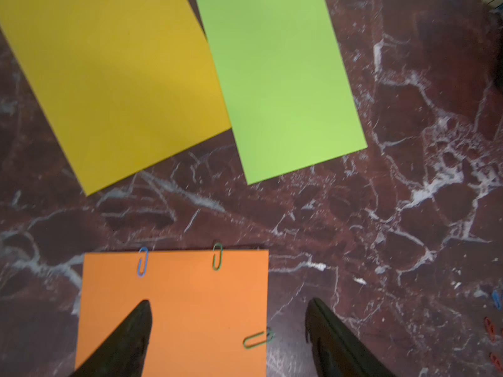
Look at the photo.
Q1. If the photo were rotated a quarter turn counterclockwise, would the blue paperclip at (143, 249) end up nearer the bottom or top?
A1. bottom

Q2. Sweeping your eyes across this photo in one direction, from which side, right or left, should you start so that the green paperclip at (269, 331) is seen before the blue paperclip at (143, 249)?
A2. right

